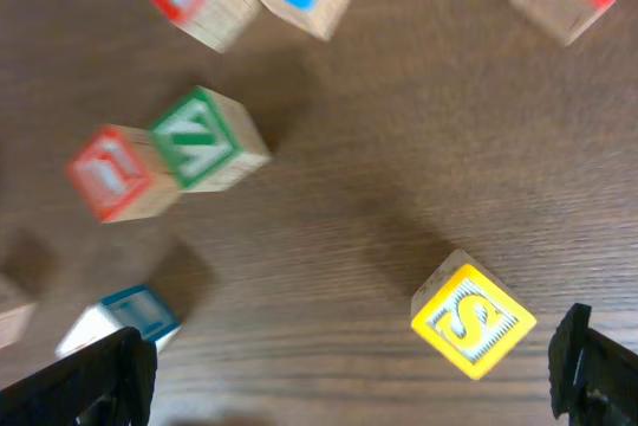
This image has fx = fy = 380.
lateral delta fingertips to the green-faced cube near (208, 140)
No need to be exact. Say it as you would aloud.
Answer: left by forty-nine millimetres
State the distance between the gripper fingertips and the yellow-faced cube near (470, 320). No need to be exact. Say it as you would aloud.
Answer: sixty millimetres
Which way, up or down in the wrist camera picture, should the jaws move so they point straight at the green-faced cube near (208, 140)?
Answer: up
